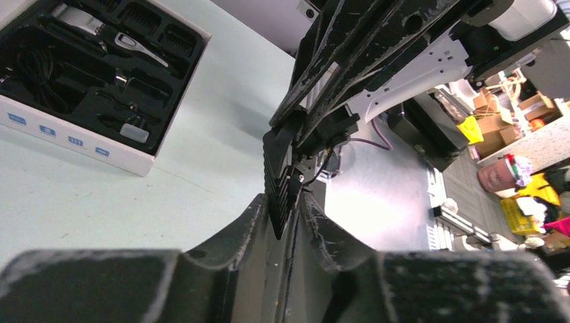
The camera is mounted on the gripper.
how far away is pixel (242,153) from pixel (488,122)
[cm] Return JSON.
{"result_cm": 411.6}
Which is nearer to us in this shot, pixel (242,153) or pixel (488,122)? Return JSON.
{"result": "pixel (242,153)"}
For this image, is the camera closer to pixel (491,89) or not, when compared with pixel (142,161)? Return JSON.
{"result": false}
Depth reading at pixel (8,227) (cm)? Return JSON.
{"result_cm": 30.3}
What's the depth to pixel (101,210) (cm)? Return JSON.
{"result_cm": 35.7}
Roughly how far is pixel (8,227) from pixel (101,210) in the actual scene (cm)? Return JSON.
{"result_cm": 8.4}
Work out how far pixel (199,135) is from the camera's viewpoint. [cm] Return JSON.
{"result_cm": 48.3}
